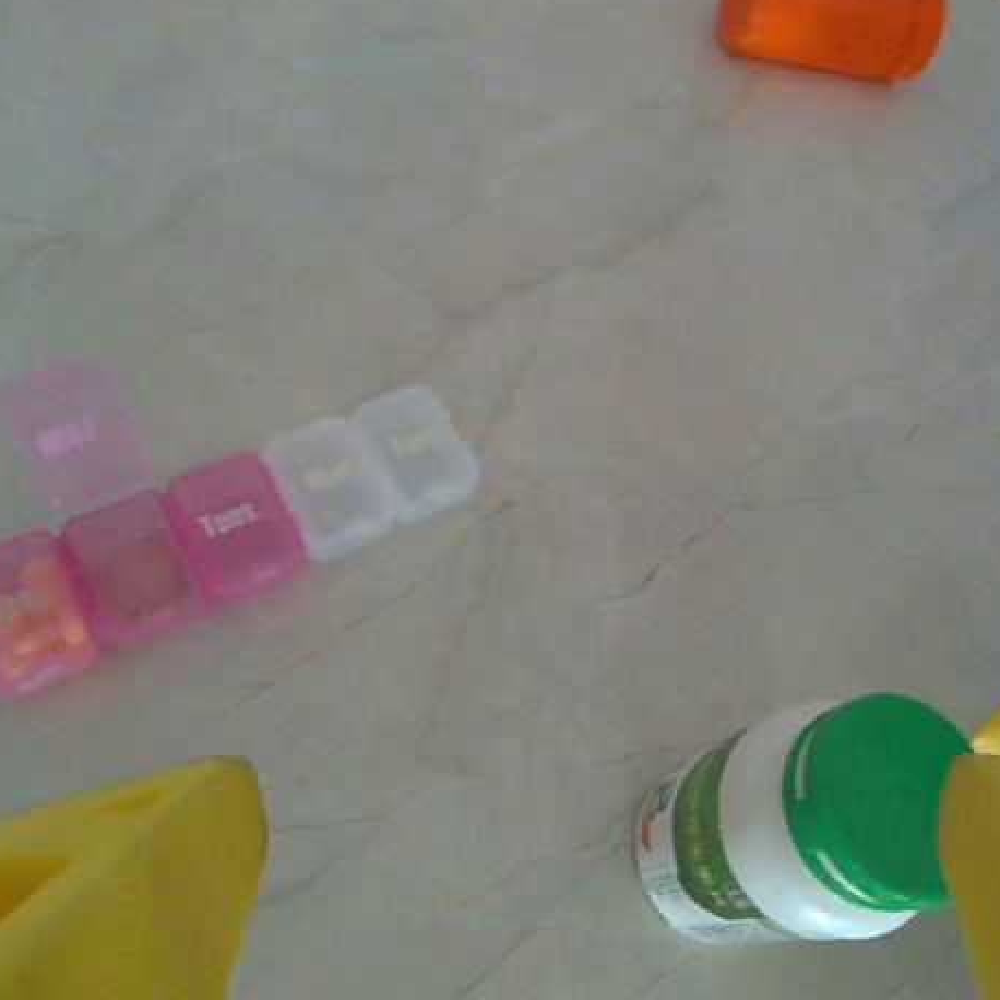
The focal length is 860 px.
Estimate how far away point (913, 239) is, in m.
0.420
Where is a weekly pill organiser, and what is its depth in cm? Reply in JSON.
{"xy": [143, 557], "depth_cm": 23.6}
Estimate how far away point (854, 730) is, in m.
0.170
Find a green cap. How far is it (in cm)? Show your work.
Location: (872, 760)
Edge pixels: (857, 902), (885, 692)
Span in pixels = sqrt((885 - 857)^2 + (902 - 692)^2) = 212 px
Actual span: about 4.0 cm
Distance = focal length * actual span / span in pixels = 860 * 4.0 / 212 = 16.2 cm
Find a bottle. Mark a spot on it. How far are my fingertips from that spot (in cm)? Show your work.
Where the fingertips would meet: at (602, 803), depth: about 9.3 cm
Bottle: at (793, 830), depth: about 16.8 cm
Ahead = object depth - fingertip depth = 16.8 - 9.3 = 7.5 cm
Right of the fingertips: about 3.8 cm
Down from the fingertips: about 3.4 cm
Straight-line distance = sqrt(ahead^2 + right^2 + down^2) = sqrt(7.5^2 + 3.8^2 + 3.4^2) = 9.1 cm
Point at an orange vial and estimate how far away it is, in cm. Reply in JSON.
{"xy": [828, 12], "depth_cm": 42.9}
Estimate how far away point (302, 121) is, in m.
0.357
